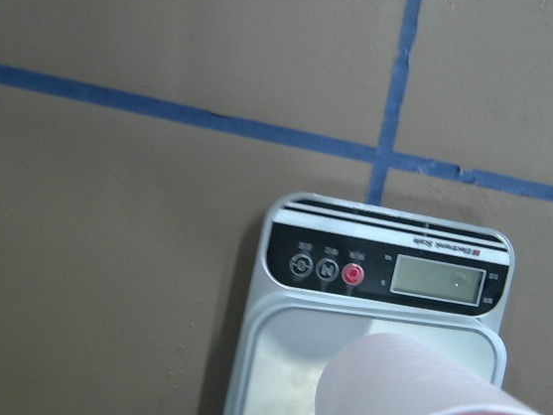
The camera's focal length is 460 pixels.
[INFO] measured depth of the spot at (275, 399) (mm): 239
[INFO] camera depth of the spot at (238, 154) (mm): 257
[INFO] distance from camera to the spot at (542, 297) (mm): 289
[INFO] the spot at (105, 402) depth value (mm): 258
